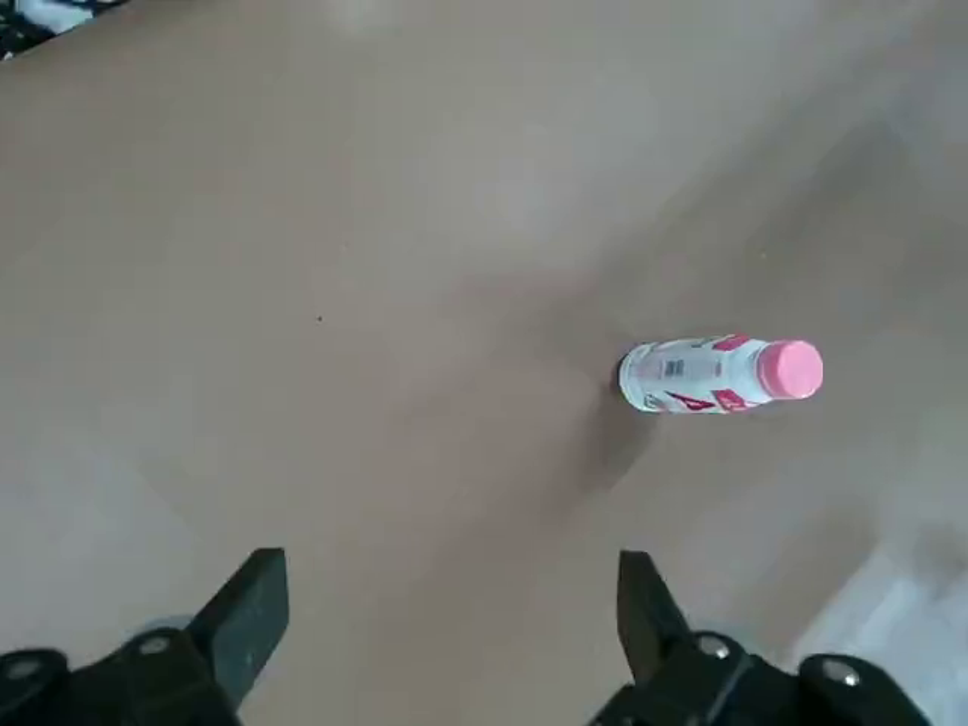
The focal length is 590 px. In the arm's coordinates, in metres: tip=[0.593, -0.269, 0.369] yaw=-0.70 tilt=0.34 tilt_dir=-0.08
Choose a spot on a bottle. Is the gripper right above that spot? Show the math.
Bottle: at (728, 374)
Spot straight below the gripper: (368, 456)
Offset right in the image ≈ 0.250 m
Offset up in the image ≈ 0.066 m
Image right, in the arm's axes = (cos(yaw), sin(yaw)) = (cos(-0.70), sin(-0.70)) = (0.765, -0.644)
Image up, in the arm's axes = (-sin(yaw), cos(yaw)) = (0.644, 0.765)
Move = offset right · image right + offset up · image up = 0.250 · (0.765, -0.644) + 0.066 · (0.644, 0.765) = (0.234, -0.111) m
Target = tip + move = (0.593, -0.269) + (0.234, -0.111) = (0.827, -0.380) m
Length of the move = √(0.234² + (-0.111)²) = 0.259 m
Lined up (within 0.02 m)? 0.259 ≥ 0.02, so no
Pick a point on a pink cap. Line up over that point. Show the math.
Pink cap: at (791, 363)
Spot straight below the gripper: (368, 456)
Offset right in the image ≈ 0.268 m
Offset up in the image ≈ 0.070 m
Image right, in the arm's axes = (cos(yaw), sin(yaw)) = (cos(-0.70), sin(-0.70)) = (0.765, -0.644)
Image up, in the arm's axes = (-sin(yaw), cos(yaw)) = (0.644, 0.765)
Move = offset right · image right + offset up · image up = 0.268 · (0.765, -0.644) + 0.070 · (0.644, 0.765) = (0.250, -0.119) m
Target = tip + move = (0.593, -0.269) + (0.250, -0.119) = (0.843, -0.388) m
Length of the move = √(0.250² + (-0.119)²) = 0.277 m
Lined up before moving (within 0.02 m)? 0.277 ≥ 0.02, so no
